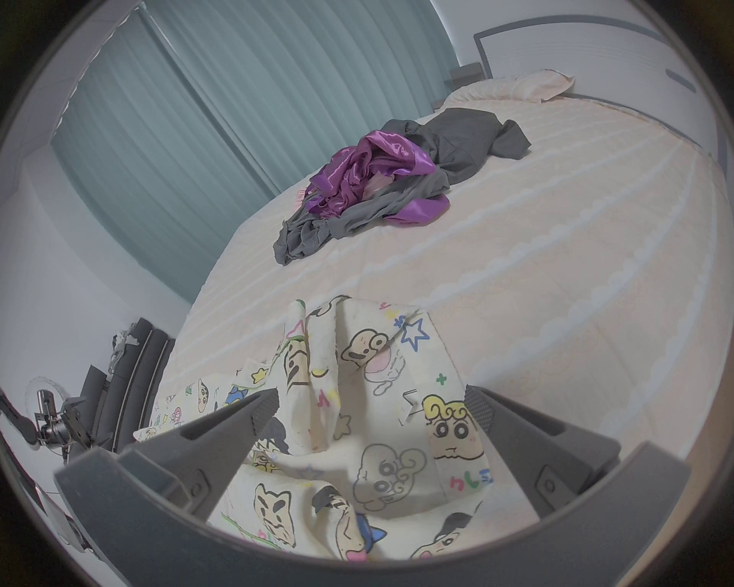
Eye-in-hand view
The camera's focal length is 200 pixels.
Check which of pixel column 427, row 361 and pixel column 208, row 352 is farther from the camera.
Answer:
pixel column 208, row 352
how far is pixel column 427, row 361 from pixel column 421, row 227 in real life
(Unit: cm) Leave out the unit.
Answer:
17.5
camera to pixel column 273, row 337 distance pls
(Unit: cm) Leave out the unit.
Answer:
24.7
distance camera pixel column 422, row 300
(Unit: cm) Leave out the unit.
Answer:
17.8
Camera-to-pixel column 489, row 135 range (cm)? Leave out the unit.
Answer:
26.2
Pixel column 421, row 227 closer than pixel column 482, row 240? (yes/no)
Answer:
no
